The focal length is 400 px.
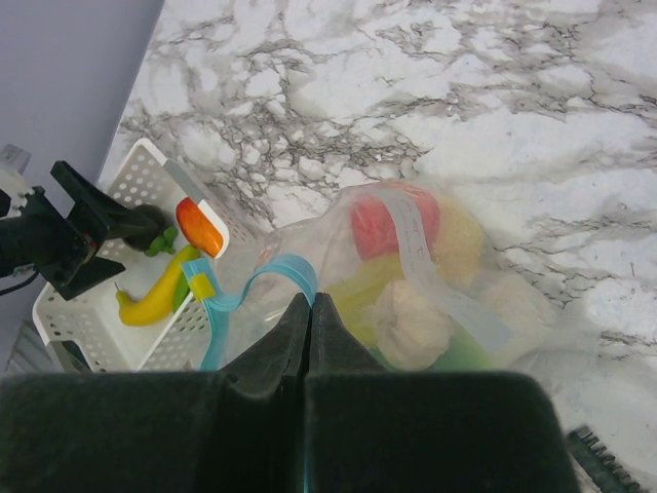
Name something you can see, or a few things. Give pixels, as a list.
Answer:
- bag (441, 277)
- light blue zipper (296, 267)

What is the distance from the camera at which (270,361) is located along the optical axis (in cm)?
8.4

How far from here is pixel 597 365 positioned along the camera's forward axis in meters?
0.321

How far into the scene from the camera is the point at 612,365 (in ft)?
1.041

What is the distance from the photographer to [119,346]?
571 millimetres

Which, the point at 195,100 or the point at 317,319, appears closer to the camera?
the point at 317,319

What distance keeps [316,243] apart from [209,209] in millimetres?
117

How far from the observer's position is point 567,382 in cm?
32.9

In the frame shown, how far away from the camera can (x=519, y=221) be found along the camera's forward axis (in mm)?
363

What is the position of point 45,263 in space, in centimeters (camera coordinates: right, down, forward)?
(-30.0, 1.5, 41.9)

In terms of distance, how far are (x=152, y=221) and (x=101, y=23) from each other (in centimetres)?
36.7

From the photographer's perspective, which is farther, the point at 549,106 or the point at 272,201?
the point at 272,201

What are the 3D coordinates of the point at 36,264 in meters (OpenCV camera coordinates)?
(-0.303, 0.016, 0.410)

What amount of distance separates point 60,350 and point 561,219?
59.7 cm

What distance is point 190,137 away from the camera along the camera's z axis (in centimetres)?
57.1

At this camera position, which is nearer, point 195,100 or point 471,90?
point 471,90

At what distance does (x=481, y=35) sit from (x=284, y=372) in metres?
0.435

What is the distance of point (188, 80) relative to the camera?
1.938 ft
